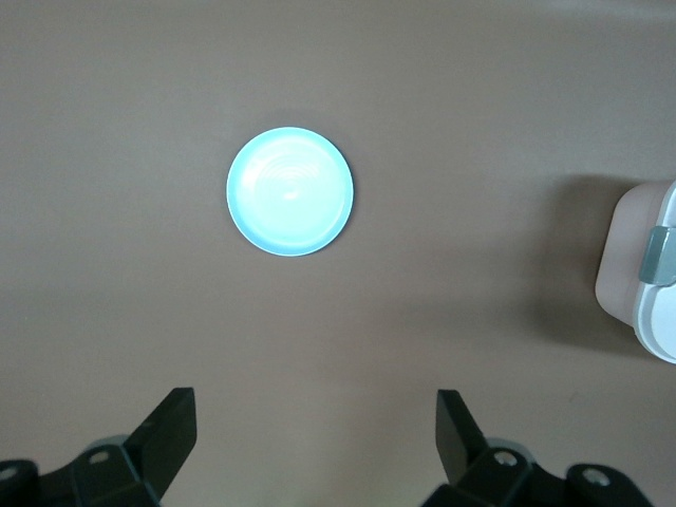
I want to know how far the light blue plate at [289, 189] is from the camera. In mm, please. The depth is 600 mm.
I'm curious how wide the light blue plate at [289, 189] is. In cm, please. My estimate is 18.4 cm.
